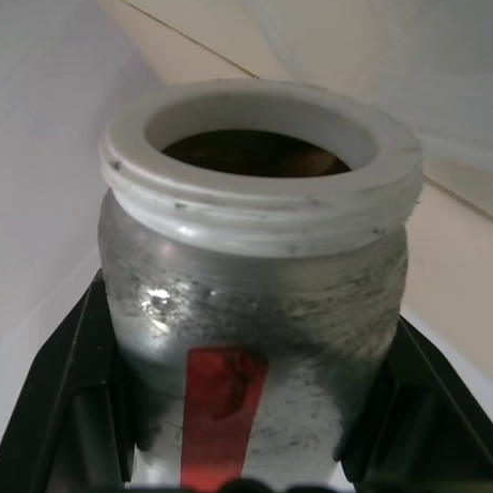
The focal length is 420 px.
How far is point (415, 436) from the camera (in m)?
0.063
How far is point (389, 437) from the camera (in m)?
0.065
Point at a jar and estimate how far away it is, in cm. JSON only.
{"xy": [252, 337], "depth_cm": 5.4}
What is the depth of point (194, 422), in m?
0.061
